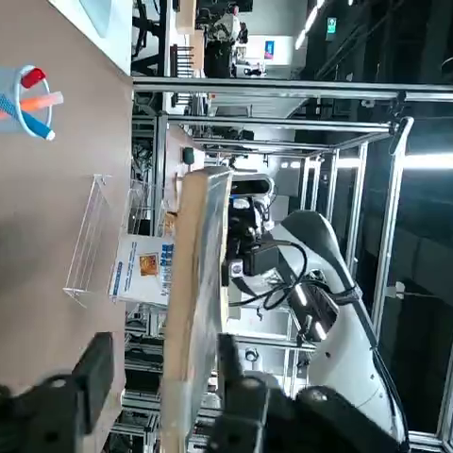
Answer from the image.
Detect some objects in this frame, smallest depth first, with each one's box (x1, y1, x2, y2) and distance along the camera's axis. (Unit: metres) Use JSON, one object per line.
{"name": "wooden board", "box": [161, 167, 232, 453], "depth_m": 0.208}
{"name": "red marker", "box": [21, 68, 45, 89], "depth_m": 0.433}
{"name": "white printed box", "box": [110, 234, 175, 307], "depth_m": 0.907}
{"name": "clear acrylic holder", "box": [63, 175, 154, 308], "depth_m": 0.991}

